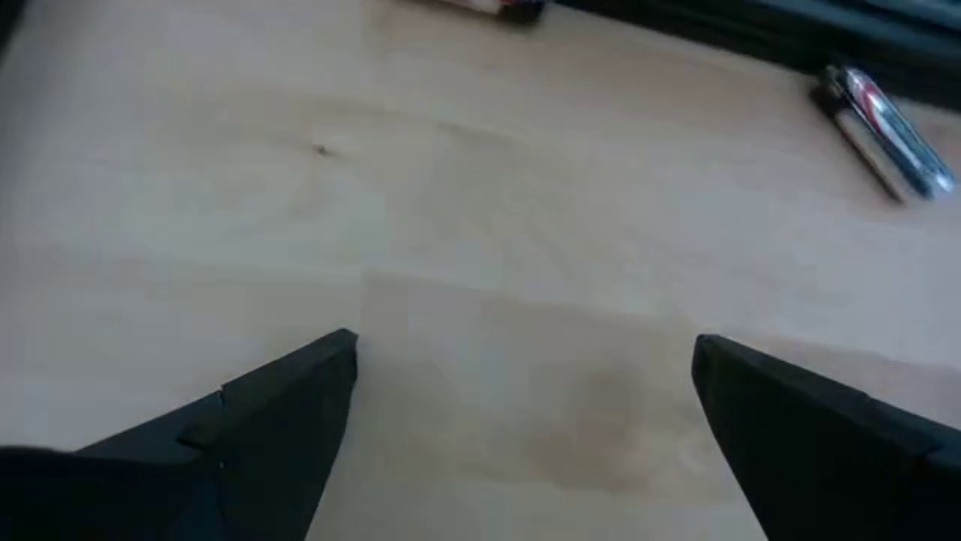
> gripper to the battery seen at (886, 128): go left or go right?
right
> I want to point straight at the battery seen at (886, 128). In my camera view, up or down?
up
> How far in the gripper's pointing direction does the battery seen at (886, 128) lie beyond the fingertips?
5.9 cm
